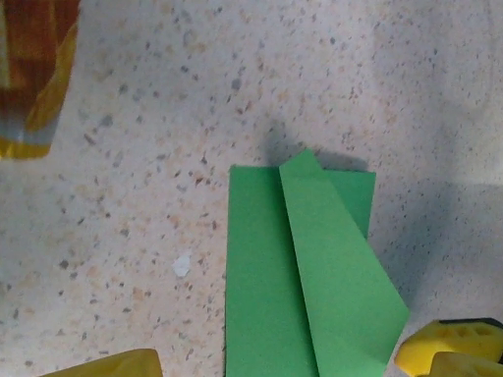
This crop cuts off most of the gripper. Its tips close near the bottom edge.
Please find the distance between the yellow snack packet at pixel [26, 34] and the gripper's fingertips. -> 0.092 m
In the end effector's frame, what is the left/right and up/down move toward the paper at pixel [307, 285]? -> Right by 0.006 m, down by 0.036 m
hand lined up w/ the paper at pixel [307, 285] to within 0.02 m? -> No
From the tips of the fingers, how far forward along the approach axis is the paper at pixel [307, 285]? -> 0.089 m
